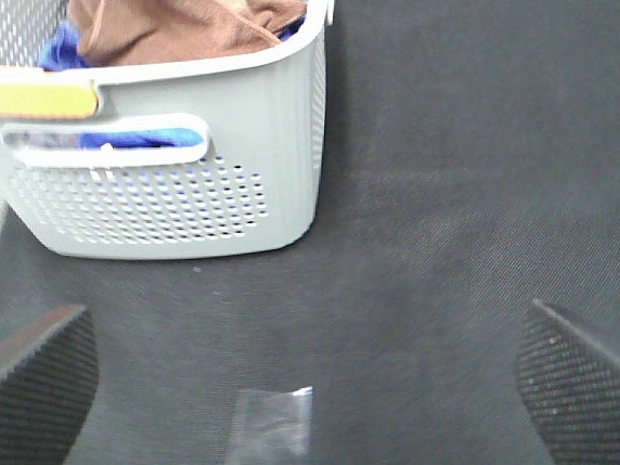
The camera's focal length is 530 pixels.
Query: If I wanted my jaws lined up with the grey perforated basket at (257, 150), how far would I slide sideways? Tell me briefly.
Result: 0.03 m to the left, more or less.
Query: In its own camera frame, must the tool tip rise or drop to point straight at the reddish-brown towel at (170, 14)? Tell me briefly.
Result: It has to go up to point at the reddish-brown towel at (170, 14).
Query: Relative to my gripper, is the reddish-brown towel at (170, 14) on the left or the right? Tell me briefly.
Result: Easy: left.
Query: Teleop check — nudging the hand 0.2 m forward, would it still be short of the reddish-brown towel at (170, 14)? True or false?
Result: True.
